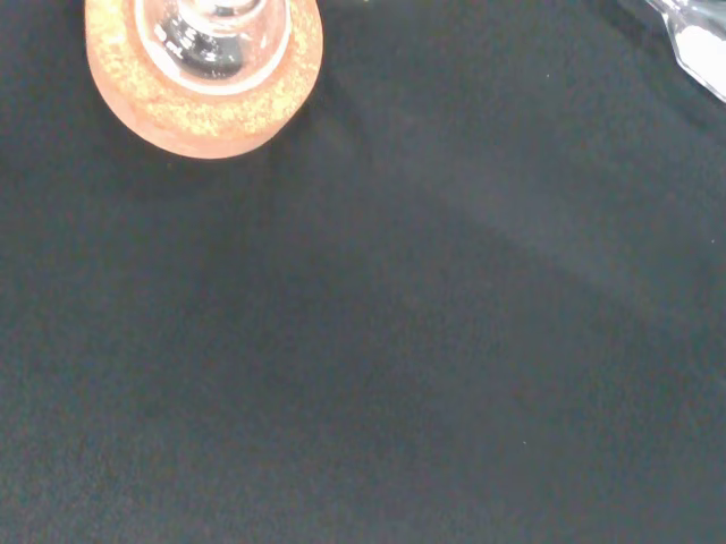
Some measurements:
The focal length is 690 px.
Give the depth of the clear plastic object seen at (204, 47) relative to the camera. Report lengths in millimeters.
Around 220 mm
